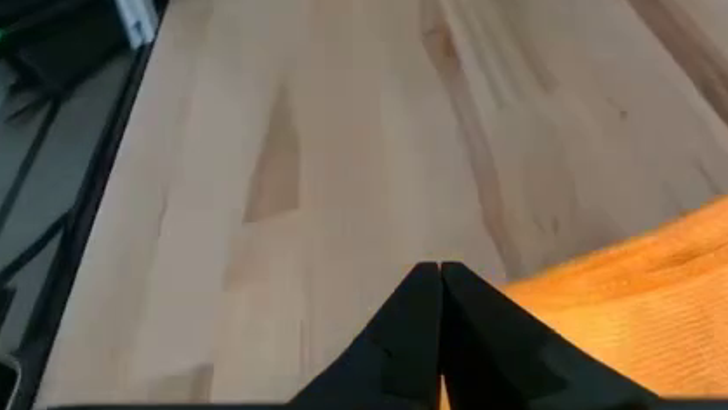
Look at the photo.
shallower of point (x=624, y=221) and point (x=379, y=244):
Point (x=624, y=221).
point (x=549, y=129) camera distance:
24.0 centimeters.
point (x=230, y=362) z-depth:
23.0 centimeters.
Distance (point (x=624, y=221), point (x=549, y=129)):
5.9 centimeters.
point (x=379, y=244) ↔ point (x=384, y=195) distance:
2.7 centimeters.
